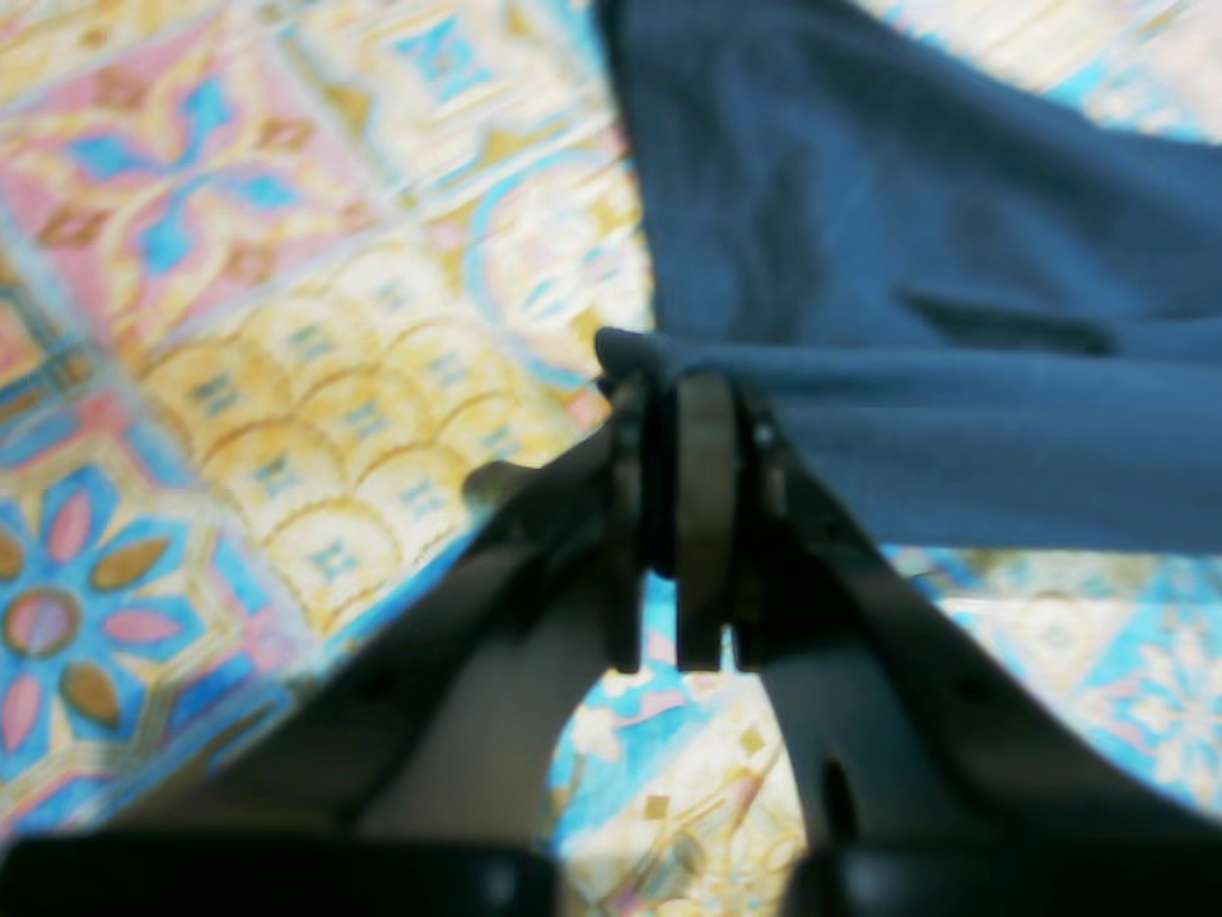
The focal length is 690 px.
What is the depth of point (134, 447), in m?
0.183
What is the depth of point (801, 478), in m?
0.097
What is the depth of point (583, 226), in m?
0.235
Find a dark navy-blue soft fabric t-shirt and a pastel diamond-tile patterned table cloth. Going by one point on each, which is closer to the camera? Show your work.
Dark navy-blue soft fabric t-shirt: at (1099, 339), depth ≈ 27.0 cm
Pastel diamond-tile patterned table cloth: at (255, 259), depth ≈ 20.1 cm
Compare the depths: 20.1 < 27.0
Answer: pastel diamond-tile patterned table cloth
